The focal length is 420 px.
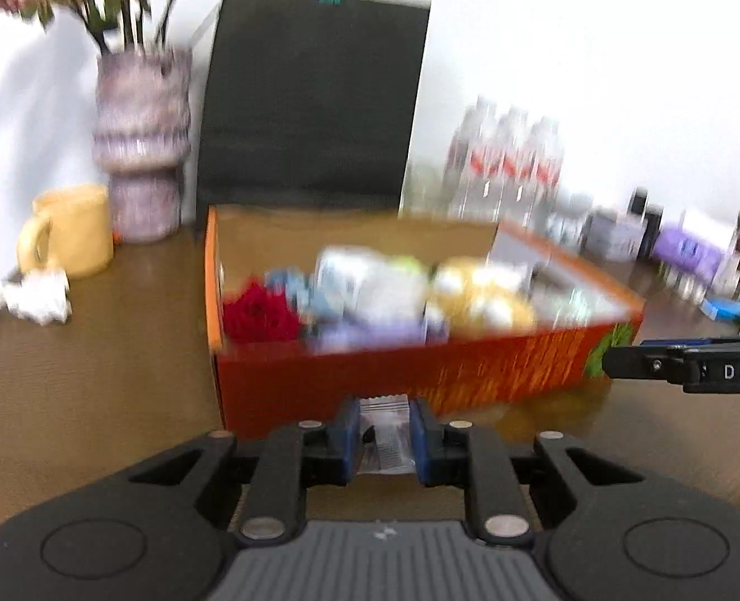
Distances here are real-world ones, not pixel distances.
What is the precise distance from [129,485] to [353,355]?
14.0 cm

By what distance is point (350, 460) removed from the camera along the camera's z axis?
0.096 meters

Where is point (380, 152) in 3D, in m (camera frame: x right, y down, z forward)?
(0.012, -0.179, 0.483)

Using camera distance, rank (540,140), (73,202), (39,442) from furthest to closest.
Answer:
(540,140), (73,202), (39,442)

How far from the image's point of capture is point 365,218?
41.4cm

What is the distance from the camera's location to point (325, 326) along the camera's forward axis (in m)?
0.320

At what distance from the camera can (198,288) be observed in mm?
378

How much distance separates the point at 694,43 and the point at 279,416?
42.61 inches

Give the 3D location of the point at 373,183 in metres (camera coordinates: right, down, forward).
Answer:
(0.004, -0.144, 0.499)

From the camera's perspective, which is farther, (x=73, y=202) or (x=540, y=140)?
(x=540, y=140)

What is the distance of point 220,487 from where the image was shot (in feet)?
0.257

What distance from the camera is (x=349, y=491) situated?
7.97 inches

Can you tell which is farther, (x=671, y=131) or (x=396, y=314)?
(x=671, y=131)

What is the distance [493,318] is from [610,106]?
24.67 inches

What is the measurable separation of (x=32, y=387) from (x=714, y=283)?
0.899 metres

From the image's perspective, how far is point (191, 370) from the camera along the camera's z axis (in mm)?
271

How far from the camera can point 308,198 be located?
49.2cm
